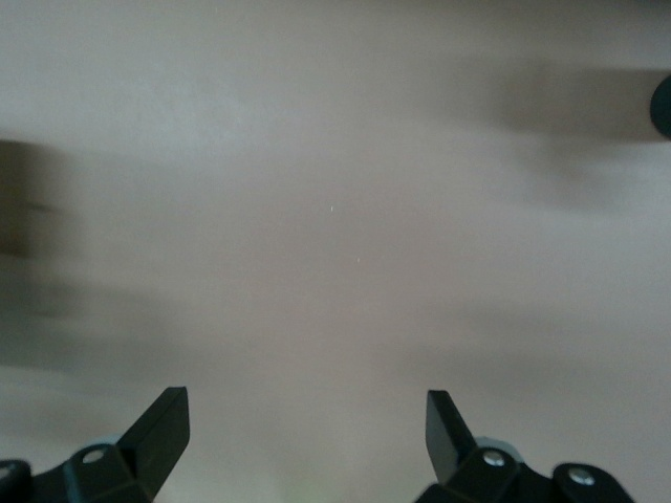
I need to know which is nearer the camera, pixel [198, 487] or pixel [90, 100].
Pixel [90, 100]

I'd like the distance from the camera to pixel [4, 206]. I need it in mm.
624 mm

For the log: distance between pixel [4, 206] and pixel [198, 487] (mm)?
551 mm

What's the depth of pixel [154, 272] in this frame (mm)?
629 mm

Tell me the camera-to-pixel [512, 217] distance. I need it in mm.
591 mm

